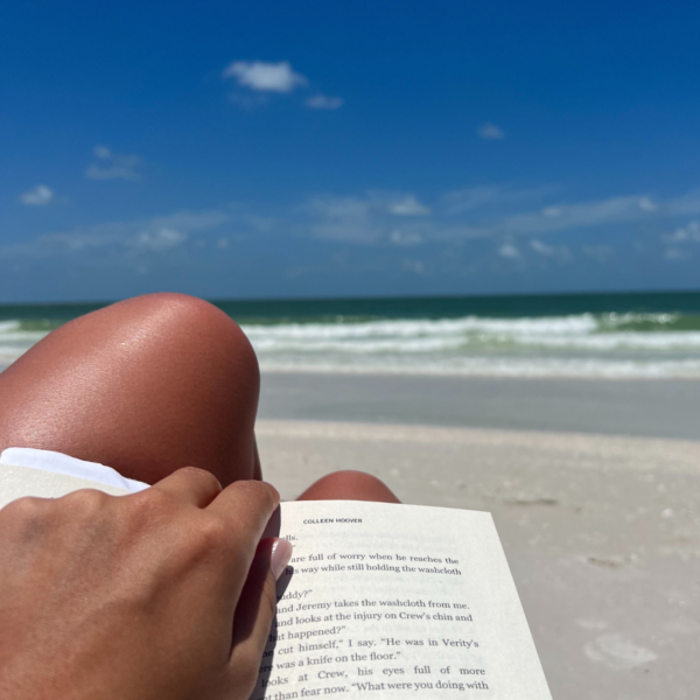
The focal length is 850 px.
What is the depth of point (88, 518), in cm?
30.1
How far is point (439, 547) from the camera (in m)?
0.38
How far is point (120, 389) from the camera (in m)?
0.41
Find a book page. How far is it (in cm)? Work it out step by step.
Location: (397, 608)
Endpoints: (278, 589), (527, 629)
Size in pixels = √((527 − 278)² + (629 − 589)²) = 252 px
Actual size ≈ 10.5 cm
Distance = focal length × actual size / size in pixels = 850 × 10.5 / 252 = 35.4 cm
